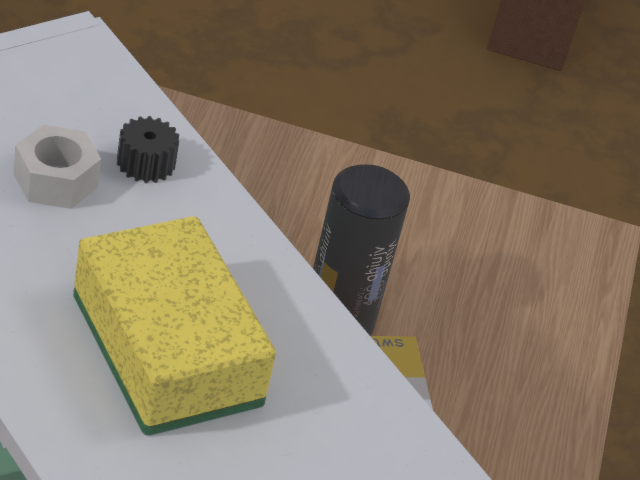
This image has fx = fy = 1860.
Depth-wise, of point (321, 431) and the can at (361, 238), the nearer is point (321, 431).
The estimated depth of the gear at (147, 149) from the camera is ninety-seven centimetres.
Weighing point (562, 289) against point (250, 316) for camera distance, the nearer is point (250, 316).
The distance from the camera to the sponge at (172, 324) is eighty-six centimetres.
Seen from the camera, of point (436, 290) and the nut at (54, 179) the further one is point (436, 290).
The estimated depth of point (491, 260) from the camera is one hundred forty-two centimetres.
